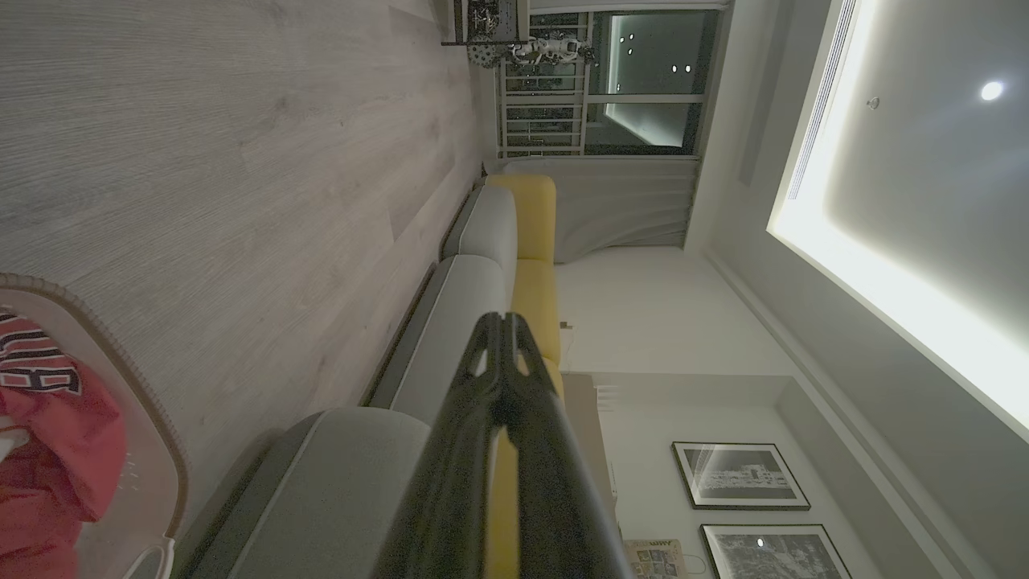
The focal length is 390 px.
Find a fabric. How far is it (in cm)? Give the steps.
Pixel: (623, 195)
Edge pixels: (594, 159), (594, 249)
Size in the image = 249 - 159 = 90 px
True size: about 89.9 cm
Depth = focal length * true size / size in the image = 390 * 89.9 / 90 = 389.6 cm
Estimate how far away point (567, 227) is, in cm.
398.1
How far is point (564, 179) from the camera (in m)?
3.865
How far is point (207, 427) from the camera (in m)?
0.601
